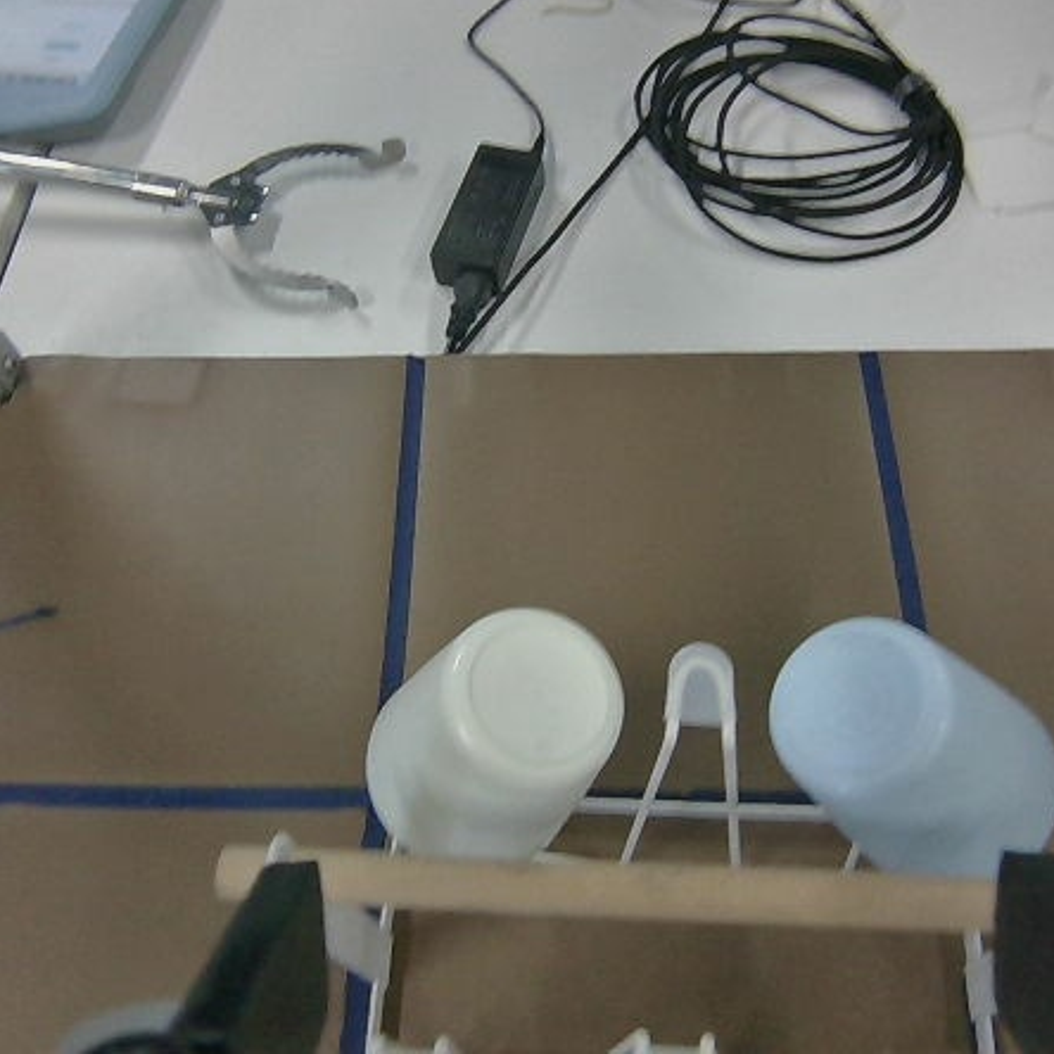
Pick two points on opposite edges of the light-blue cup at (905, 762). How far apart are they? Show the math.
Physical size ≈ 6.7 cm
Opposite edges: (840, 828), (989, 679)
Apparent size = √((989 - 840)² + (828 - 679)²) = 211 px
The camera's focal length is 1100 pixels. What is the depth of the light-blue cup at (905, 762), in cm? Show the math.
Distance = focal length · physical size / apparent size = 1100 · 6.7 / 211 = 34.9 cm
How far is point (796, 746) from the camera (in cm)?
35.0
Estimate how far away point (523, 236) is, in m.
0.725
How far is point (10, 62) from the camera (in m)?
0.794
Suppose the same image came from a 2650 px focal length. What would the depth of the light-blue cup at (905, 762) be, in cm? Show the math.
Distance = focal length · physical size / apparent size = 2650 · 6.7 / 211 = 84.1 cm
